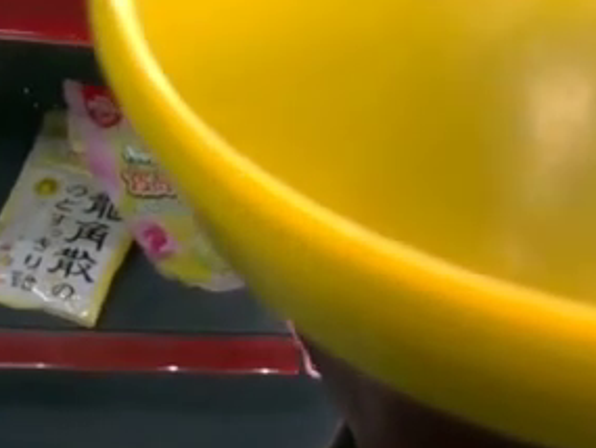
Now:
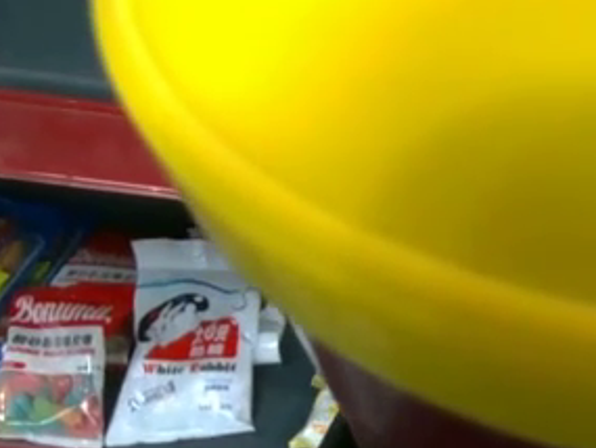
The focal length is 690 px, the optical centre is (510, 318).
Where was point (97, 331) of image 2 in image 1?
out of view
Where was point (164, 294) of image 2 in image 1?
out of view
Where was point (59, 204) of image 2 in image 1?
out of view
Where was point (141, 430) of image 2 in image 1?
out of view
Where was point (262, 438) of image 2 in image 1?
out of view
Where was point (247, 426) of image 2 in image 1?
out of view
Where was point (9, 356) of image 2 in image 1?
out of view
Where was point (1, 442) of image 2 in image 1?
out of view
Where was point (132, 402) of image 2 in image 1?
out of view
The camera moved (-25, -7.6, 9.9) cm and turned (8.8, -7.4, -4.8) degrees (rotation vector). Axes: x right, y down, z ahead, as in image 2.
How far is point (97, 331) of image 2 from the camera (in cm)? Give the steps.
In image 1: out of view, so can't triangulate
Estimated depth ~ 67.4 cm
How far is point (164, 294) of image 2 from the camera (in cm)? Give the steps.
In image 1: out of view, so can't triangulate
Estimated depth ~ 70.1 cm
